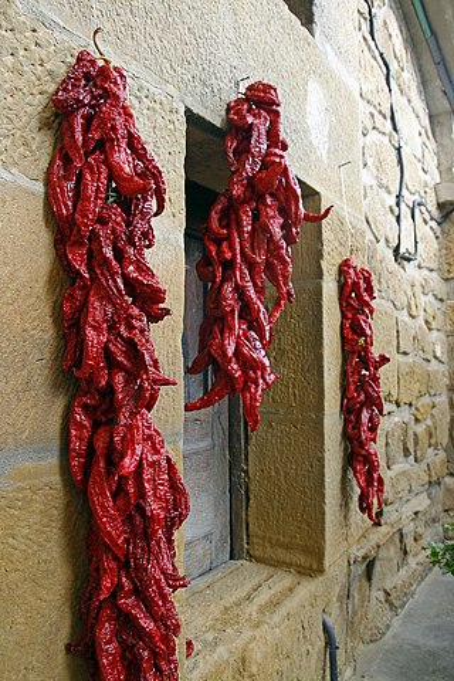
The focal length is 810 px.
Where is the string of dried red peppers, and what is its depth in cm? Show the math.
Location: (247, 253)
Opposite edges: (250, 426), (264, 82)
Apparent size = √((264 − 250)² + (426 − 82)²) = 344 px
Real size ≈ 58.1 cm
Depth = focal length × real size ÷ apparent size = 810 × 58.1 ÷ 344 = 136.8 cm
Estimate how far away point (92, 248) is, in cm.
109.8
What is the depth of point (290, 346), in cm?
173.5
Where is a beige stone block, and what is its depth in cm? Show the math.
Location: (288, 493)
Opposite edges: (285, 419), (288, 566)
Apparent size = √((288 − 285)² + (566 − 419)²) = 147 px
Real size ≈ 31.1 cm
Depth = focal length × real size ÷ apparent size = 810 × 31.1 ÷ 147 = 171.4 cm
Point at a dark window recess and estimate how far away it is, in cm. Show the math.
Location: (209, 429)
Opposite edges: (192, 182), (217, 565)
Apparent size = √((217 − 192)² + (565 − 182)²) = 384 px
Real size ≈ 82.4 cm
Depth = focal length × real size ÷ apparent size = 810 × 82.4 ÷ 384 = 173.8 cm
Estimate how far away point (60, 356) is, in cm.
110.9
